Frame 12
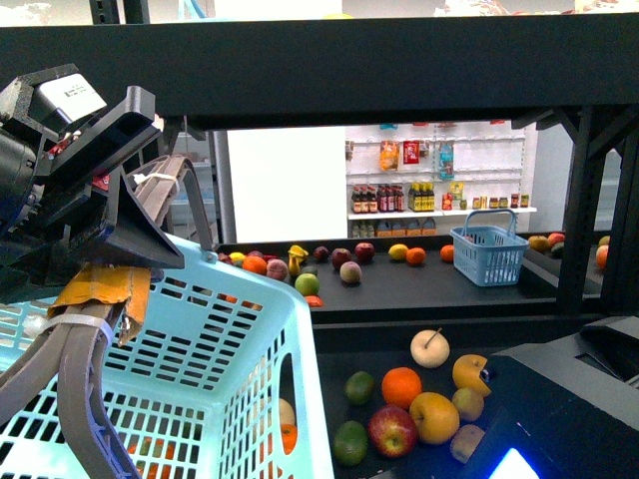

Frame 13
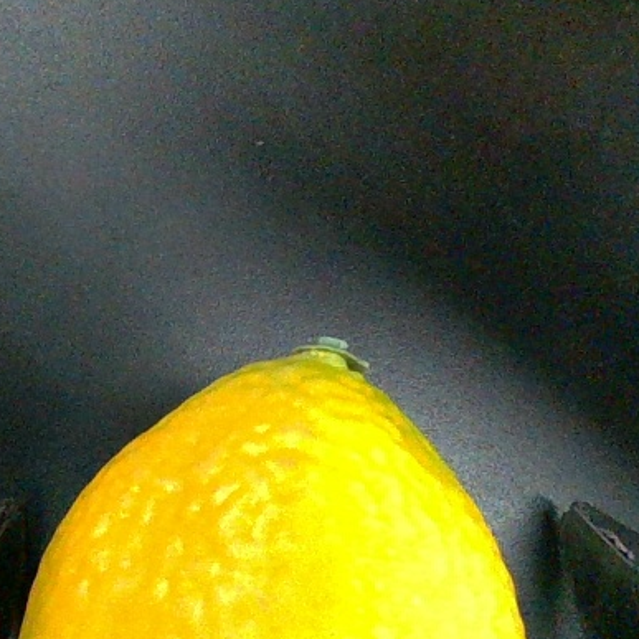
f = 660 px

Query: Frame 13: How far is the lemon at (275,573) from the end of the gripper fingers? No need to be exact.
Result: 0.04 m
